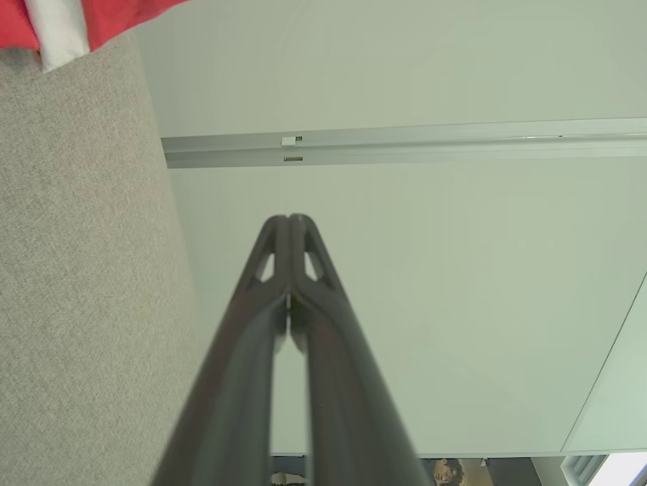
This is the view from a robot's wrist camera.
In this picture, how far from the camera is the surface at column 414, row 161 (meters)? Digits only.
0.767
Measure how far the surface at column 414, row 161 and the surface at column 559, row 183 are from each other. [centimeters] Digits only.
27.6
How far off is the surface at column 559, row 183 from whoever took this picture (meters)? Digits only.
0.807
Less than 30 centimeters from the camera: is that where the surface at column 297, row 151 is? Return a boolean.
false
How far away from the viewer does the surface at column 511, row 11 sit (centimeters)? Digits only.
61.5
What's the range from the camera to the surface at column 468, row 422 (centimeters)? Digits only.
124.9
